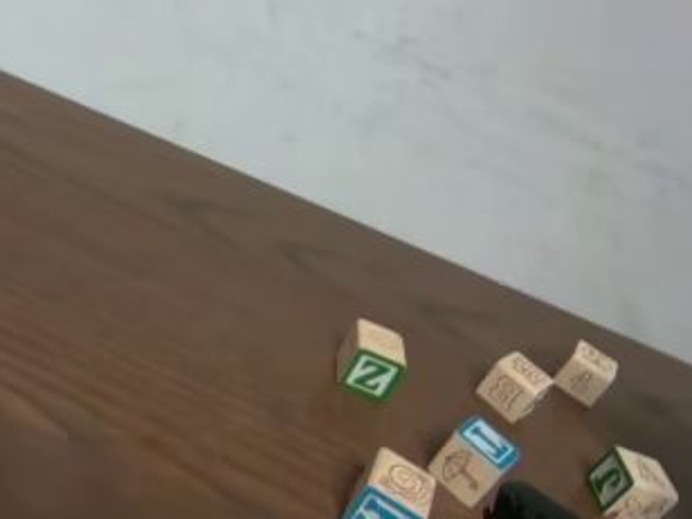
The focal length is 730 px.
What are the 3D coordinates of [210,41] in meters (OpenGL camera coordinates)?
(-0.107, 0.171, -0.564)

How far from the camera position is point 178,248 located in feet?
1.544

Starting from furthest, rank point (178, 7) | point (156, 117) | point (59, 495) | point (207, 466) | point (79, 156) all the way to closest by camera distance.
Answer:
point (156, 117)
point (178, 7)
point (79, 156)
point (207, 466)
point (59, 495)

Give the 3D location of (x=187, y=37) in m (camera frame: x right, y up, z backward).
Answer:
(-0.125, 0.175, -0.561)

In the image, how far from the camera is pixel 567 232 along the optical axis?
648 mm

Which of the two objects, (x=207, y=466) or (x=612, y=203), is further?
(x=612, y=203)

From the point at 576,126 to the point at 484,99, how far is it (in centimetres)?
7.5

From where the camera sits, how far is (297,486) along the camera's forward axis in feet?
1.138

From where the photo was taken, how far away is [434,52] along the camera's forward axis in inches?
22.63

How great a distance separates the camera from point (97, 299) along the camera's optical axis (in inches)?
15.25

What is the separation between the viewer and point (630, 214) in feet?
2.106

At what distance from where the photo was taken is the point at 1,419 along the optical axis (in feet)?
0.956

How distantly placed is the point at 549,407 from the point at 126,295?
0.298 metres

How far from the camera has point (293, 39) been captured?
1.856ft

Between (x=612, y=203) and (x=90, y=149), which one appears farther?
(x=612, y=203)

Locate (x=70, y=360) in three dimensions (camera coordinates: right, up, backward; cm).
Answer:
(-13.4, -5.0, -34.1)

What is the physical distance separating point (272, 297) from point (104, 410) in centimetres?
16.8

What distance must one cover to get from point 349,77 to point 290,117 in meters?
0.056

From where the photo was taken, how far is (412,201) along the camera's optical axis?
63.0 cm

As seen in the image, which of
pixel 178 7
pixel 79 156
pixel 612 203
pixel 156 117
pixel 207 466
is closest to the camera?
pixel 207 466

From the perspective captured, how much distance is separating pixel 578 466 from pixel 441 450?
12.7 cm

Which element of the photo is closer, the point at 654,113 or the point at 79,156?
the point at 79,156

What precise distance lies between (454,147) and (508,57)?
0.256 feet
